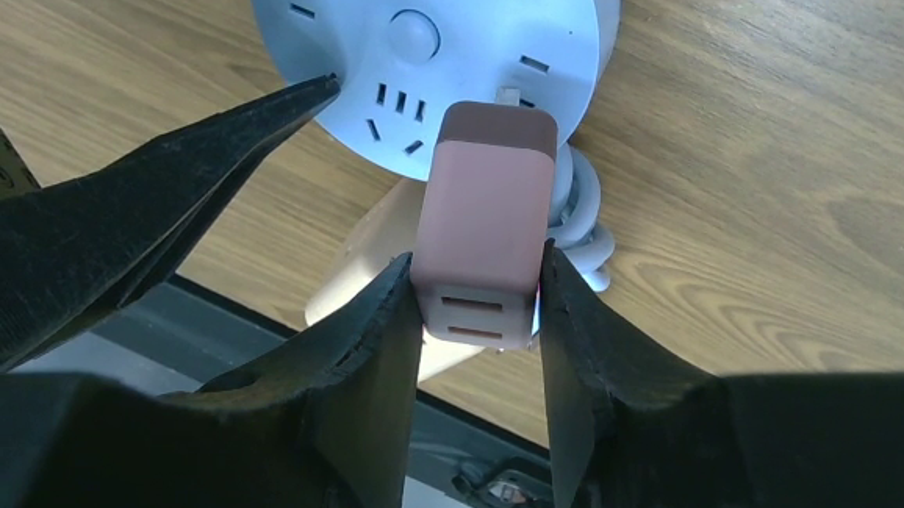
The depth of the dusty-pink rectangular plastic plug is 12.6 cm.
From the image, the width of the dusty-pink rectangular plastic plug is estimated at 2.5 cm.
The longest measurement of the dusty-pink rectangular plastic plug is around 5.4 cm.
